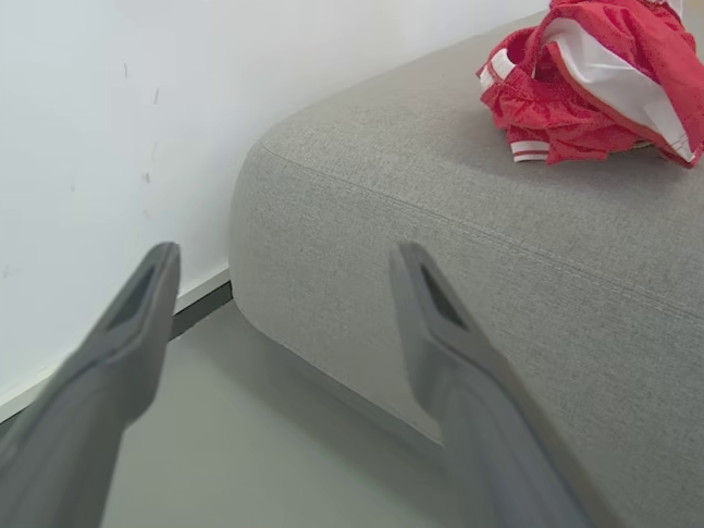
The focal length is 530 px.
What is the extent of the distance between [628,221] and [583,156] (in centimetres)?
6.1

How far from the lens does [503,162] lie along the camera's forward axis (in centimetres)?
46.8

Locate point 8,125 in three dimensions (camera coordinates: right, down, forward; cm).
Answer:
(-32.3, -13.1, 45.5)

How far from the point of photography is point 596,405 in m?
0.406

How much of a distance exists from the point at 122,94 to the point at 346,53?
15.77 inches

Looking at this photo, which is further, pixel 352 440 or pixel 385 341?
pixel 352 440

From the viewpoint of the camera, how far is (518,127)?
1.501ft

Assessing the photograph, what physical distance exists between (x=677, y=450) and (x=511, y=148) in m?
0.255

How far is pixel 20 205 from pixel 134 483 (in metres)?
0.329

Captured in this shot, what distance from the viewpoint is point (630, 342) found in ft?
1.273

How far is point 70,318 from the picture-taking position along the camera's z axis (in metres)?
0.597

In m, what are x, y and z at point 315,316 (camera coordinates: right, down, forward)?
(-0.037, 0.054, 0.540)

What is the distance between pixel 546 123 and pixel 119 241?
479 mm

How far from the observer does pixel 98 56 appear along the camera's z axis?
1.645 feet

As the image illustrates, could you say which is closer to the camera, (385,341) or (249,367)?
(385,341)

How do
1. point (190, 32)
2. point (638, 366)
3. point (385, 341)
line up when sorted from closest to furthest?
point (638, 366) < point (385, 341) < point (190, 32)

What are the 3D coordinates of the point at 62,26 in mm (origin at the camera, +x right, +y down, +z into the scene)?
(-273, -226, 460)

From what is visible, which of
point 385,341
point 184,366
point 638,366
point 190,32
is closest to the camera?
point 638,366

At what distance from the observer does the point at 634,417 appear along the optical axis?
1.294 feet

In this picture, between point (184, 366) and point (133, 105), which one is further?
point (184, 366)

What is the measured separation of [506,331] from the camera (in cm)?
42.7

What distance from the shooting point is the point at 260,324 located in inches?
23.78

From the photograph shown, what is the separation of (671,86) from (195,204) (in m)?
0.533
